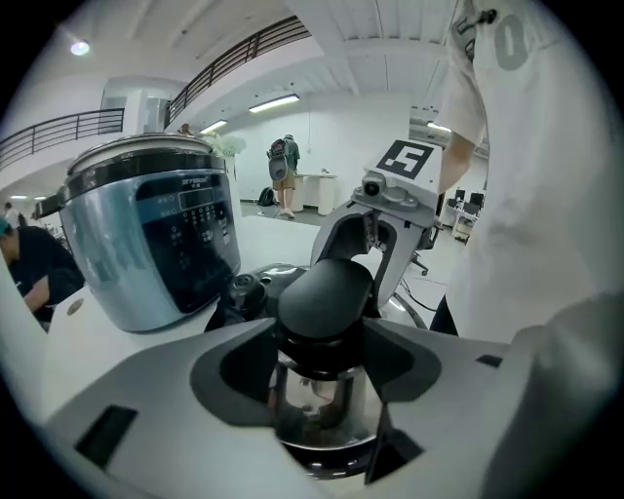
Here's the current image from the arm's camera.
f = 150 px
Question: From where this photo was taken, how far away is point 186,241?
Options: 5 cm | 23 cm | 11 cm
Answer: 11 cm

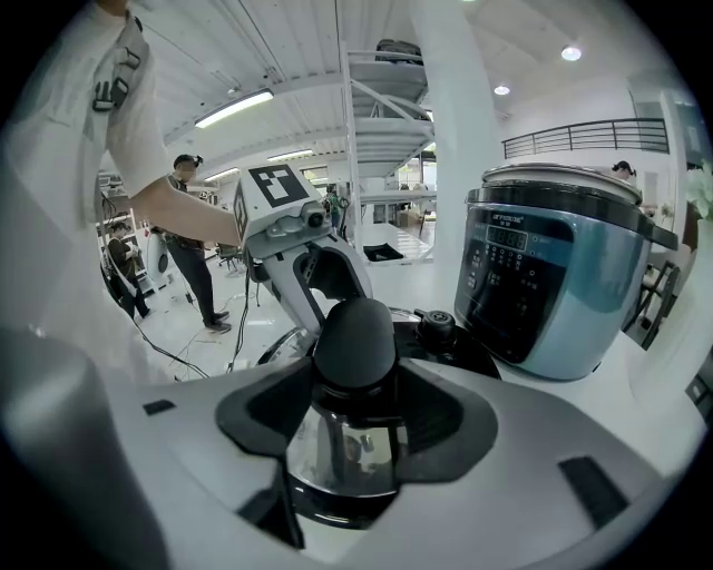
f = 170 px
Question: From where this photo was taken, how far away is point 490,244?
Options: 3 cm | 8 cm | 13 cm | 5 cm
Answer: 13 cm

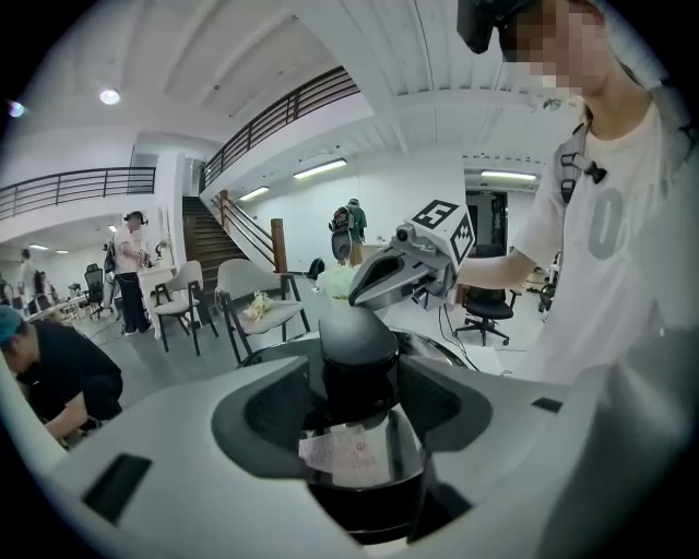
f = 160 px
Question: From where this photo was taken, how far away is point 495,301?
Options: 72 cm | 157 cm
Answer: 157 cm

